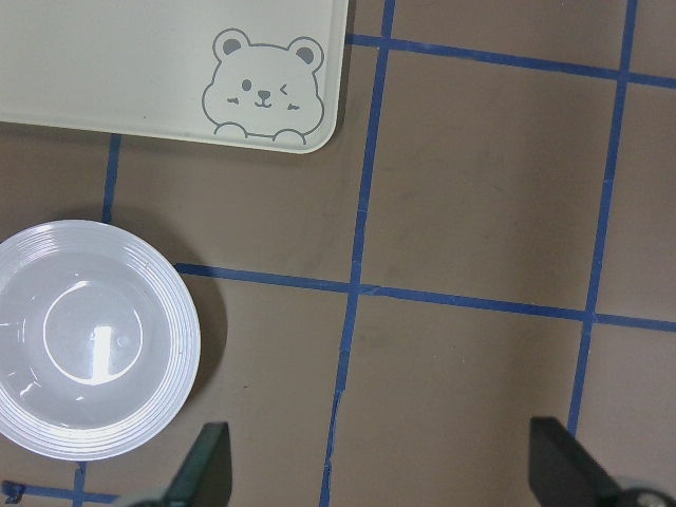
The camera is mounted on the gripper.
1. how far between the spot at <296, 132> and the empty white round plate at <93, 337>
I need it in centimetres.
About 27.9 centimetres, straight-line.
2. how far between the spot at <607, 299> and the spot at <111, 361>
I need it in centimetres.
About 49.5 centimetres, straight-line.
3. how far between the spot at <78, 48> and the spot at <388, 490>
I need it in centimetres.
About 52.8 centimetres, straight-line.
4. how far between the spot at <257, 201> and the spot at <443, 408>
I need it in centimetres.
About 27.7 centimetres, straight-line.
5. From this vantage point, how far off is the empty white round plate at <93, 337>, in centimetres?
Its depth is about 47.6 centimetres.
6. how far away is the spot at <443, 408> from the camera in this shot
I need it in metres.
Maybe 0.494 metres.
